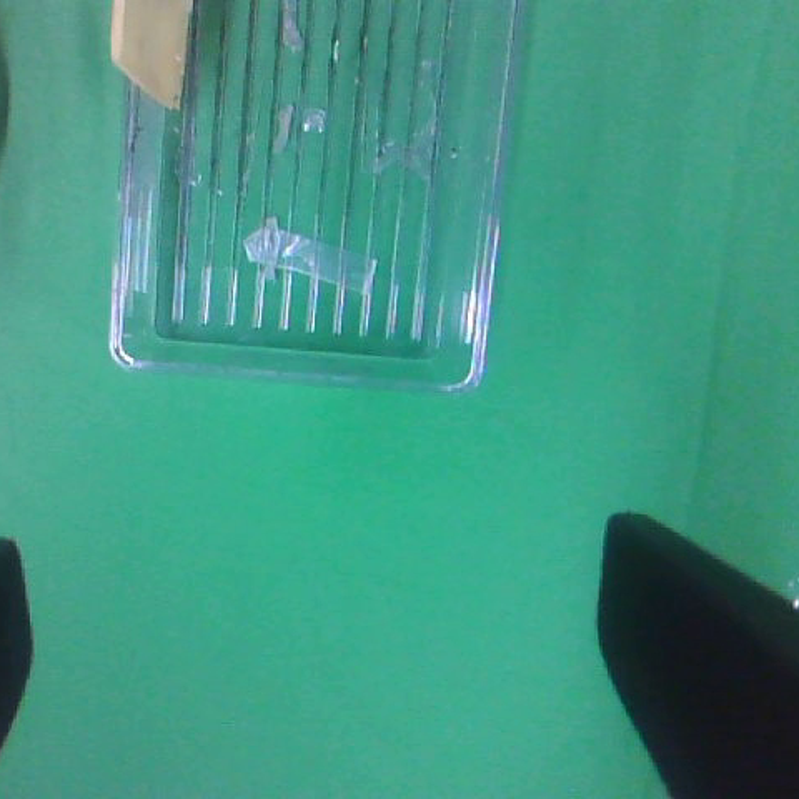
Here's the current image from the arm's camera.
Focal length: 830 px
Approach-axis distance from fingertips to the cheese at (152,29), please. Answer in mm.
Approx. 216 millimetres.
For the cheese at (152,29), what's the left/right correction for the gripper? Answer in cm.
Just about 4.8 centimetres to the left.
